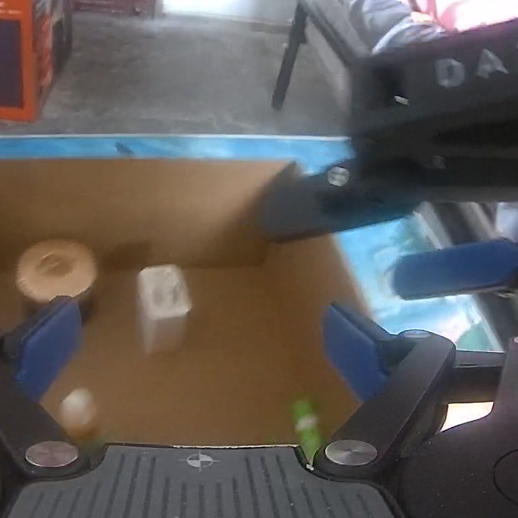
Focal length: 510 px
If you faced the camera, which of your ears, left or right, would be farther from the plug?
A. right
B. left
B

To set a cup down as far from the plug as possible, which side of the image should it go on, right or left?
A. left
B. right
B

